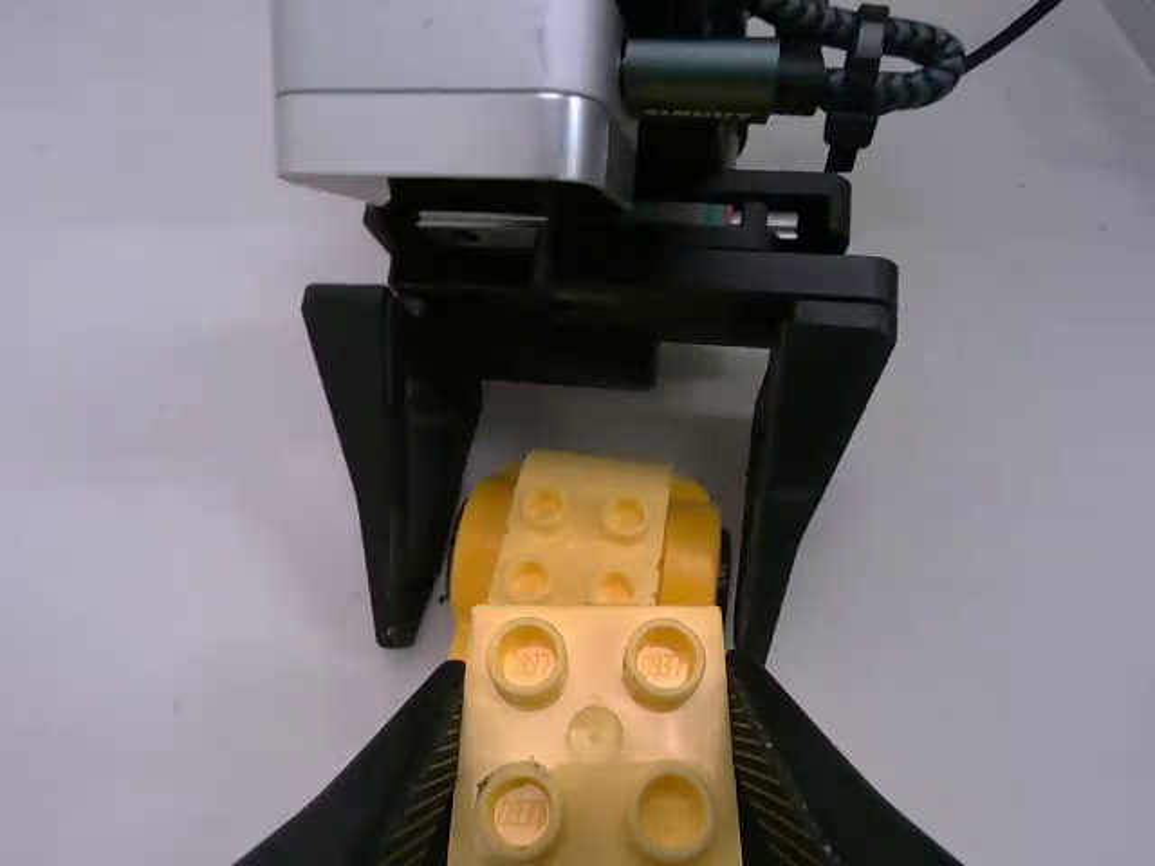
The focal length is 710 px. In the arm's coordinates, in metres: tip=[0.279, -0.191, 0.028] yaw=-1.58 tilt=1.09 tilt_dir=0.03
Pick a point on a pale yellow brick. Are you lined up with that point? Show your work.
Pale yellow brick: at (594, 733)
Going straight down, the gripper lands at: (596, 695)
Gap right in the picture ≈ 0.000 m
Gap up in the picture ≈ -0.006 m
Picture right, in the arm's axes = (cos(yaw), sin(yaw)) = (cos(-1.58), sin(-1.58)) = (-0.009, -1.000)
Picture up, in the arm's axes = (-sin(yaw), cos(yaw)) = (1.000, -0.009)
Move = gap right × picture right + gap up × picture up = 0.000 × (-0.009, -1.000) + (-0.006) × (1.000, -0.009) = (-0.006, 0.000) m
New position = tip + move = (0.279, -0.191) + (-0.006, 0.000) = (0.273, -0.191) m
Distance to move = √((-0.006)² + 0.000²) = 0.006 m
Lined up (within 0.02 m)? 0.006 < 0.02, so yes
